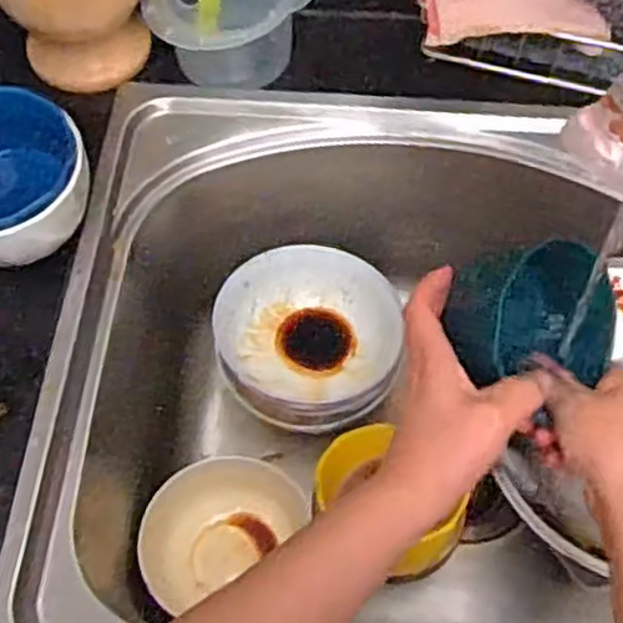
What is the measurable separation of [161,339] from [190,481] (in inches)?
4.87

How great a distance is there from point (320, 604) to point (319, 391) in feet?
0.898

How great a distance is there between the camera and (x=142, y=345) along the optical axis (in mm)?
583

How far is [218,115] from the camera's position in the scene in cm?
63.2

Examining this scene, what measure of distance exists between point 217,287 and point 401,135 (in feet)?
0.596

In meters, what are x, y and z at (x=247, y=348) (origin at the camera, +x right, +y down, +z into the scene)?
(-0.052, 0.030, 0.651)

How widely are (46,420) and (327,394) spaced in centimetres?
24.4

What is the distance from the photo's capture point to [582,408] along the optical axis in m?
0.451

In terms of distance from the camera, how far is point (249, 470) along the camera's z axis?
0.655 m

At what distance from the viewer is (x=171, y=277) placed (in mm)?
594

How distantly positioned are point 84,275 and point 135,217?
0.060 meters

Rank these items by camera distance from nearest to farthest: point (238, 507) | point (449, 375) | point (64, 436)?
point (449, 375) < point (64, 436) < point (238, 507)

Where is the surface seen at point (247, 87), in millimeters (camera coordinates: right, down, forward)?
(-50, -174, 639)

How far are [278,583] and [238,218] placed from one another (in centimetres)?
31.4

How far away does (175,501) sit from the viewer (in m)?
0.636

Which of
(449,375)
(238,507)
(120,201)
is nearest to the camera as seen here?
(449,375)

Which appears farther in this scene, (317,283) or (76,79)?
(317,283)

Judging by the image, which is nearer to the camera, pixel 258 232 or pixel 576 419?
pixel 576 419

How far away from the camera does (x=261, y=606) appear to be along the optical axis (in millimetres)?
382

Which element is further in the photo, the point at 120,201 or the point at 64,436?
the point at 120,201

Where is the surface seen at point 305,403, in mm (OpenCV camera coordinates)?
(-5, 74, 656)

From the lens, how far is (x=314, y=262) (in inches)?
26.84

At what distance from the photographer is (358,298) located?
0.684 meters
